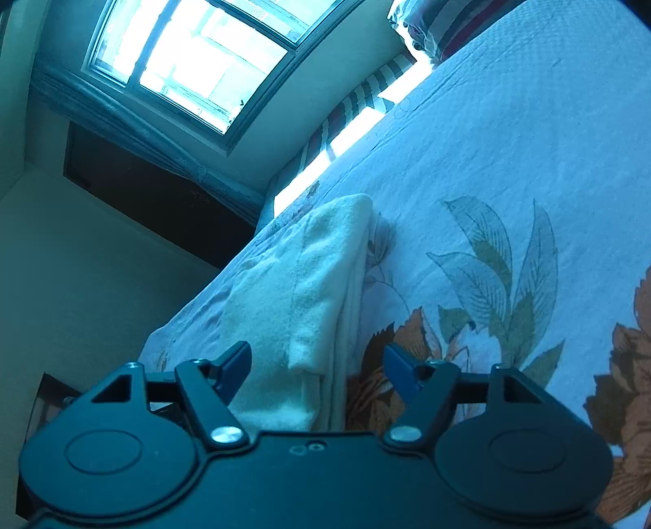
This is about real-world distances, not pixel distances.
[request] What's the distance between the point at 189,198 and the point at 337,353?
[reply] approx. 245.6cm
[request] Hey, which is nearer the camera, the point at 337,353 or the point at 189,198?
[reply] the point at 337,353
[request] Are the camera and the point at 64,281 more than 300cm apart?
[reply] no
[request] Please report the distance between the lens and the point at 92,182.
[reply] approx. 215.0cm
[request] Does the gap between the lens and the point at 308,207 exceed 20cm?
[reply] yes
